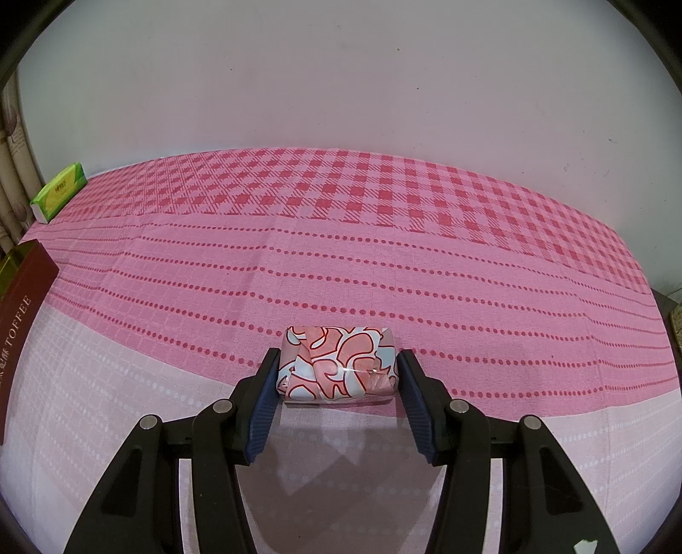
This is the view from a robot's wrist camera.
Point to the pink-and-white patterned packet.
Answer: <336, 362>
